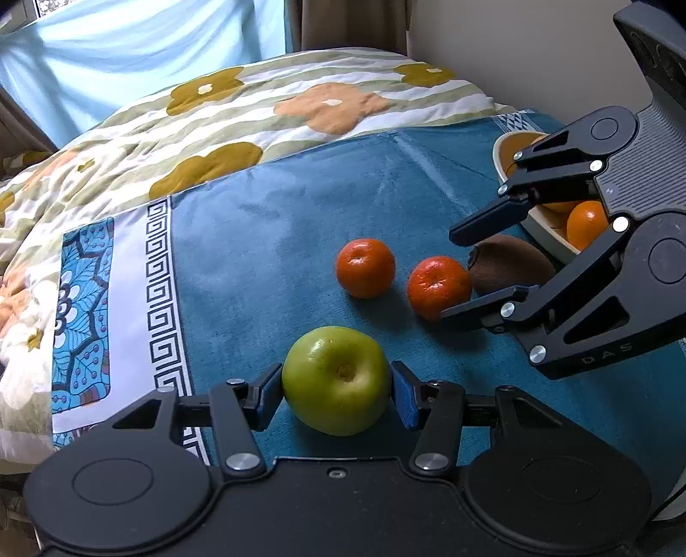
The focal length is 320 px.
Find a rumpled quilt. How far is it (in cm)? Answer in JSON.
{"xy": [265, 98], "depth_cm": 75.6}
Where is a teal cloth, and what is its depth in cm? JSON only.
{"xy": [326, 205], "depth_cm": 25.3}
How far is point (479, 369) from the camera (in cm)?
17.9
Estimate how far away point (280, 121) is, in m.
0.67
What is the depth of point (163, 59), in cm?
93.3
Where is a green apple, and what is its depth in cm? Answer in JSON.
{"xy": [336, 379], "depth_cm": 12.9}
